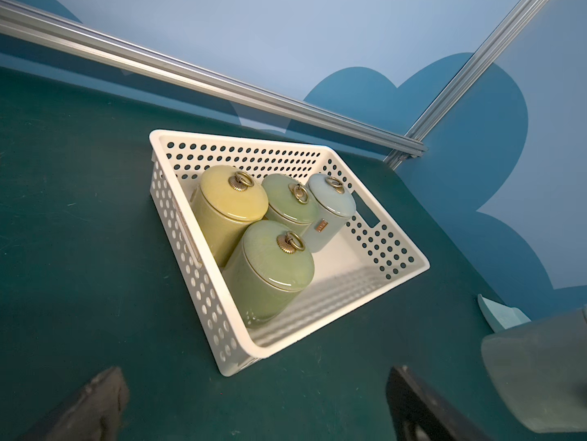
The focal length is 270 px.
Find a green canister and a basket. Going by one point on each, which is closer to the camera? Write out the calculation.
Green canister: at (268, 270), depth ≈ 24.1 cm
Basket: at (369, 259), depth ≈ 45.6 cm
Depths: 24.1 < 45.6
Closer: green canister
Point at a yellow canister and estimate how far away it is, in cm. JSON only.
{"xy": [227, 199], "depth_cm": 27.2}
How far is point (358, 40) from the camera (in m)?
0.549
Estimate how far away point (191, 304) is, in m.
0.282
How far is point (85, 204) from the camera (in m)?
0.300
